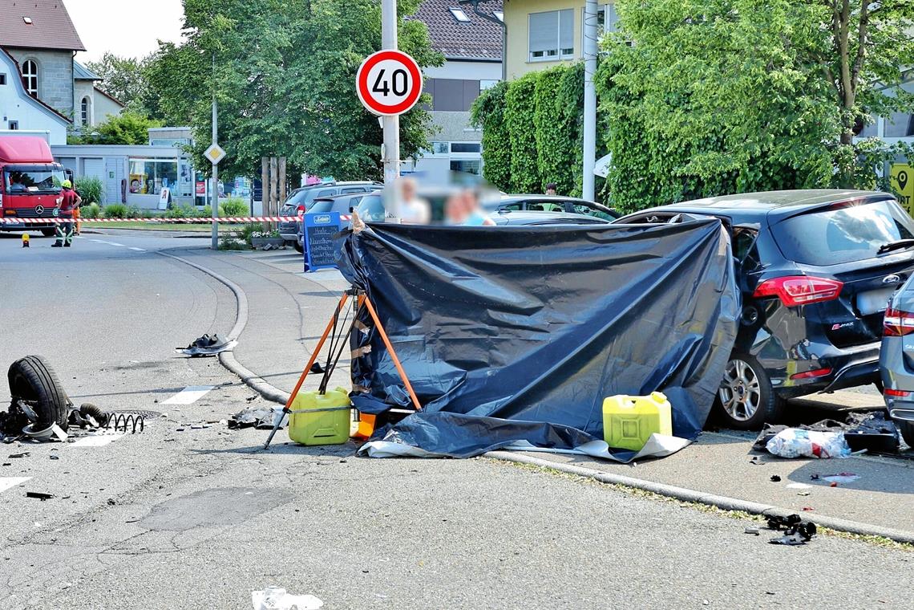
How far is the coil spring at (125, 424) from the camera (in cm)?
925.8
